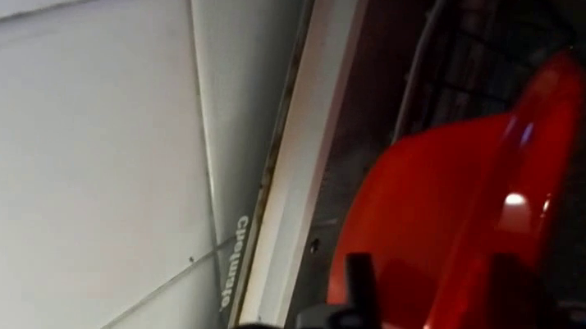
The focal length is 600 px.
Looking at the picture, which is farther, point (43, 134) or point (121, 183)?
point (121, 183)

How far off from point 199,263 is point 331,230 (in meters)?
0.070

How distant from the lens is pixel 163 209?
8.83 inches

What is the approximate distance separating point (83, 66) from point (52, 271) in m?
0.065

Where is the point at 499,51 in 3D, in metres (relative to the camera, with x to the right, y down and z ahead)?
(0.106, -0.058, 0.309)

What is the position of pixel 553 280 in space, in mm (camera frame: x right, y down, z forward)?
(182, 81, 405)

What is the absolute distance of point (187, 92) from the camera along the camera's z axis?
0.710ft

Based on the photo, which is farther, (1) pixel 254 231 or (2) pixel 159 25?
(1) pixel 254 231

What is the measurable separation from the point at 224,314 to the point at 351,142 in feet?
0.315

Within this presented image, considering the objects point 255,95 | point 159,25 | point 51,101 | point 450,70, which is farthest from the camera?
point 450,70

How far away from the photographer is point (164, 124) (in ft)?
0.696

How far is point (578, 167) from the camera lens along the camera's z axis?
393mm

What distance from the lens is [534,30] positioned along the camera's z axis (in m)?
0.328

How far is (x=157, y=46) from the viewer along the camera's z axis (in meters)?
0.200

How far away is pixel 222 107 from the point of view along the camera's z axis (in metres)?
0.233

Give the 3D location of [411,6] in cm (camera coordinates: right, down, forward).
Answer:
(5.5, -7.2, 28.1)

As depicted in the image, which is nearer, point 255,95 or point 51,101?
point 51,101

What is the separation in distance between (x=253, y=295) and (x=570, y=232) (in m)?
0.260

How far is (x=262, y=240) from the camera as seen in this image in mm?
233

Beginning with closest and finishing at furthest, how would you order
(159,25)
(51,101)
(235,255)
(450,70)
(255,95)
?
1. (51,101)
2. (159,25)
3. (235,255)
4. (255,95)
5. (450,70)

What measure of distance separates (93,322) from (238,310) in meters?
0.054

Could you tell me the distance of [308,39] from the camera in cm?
21.7
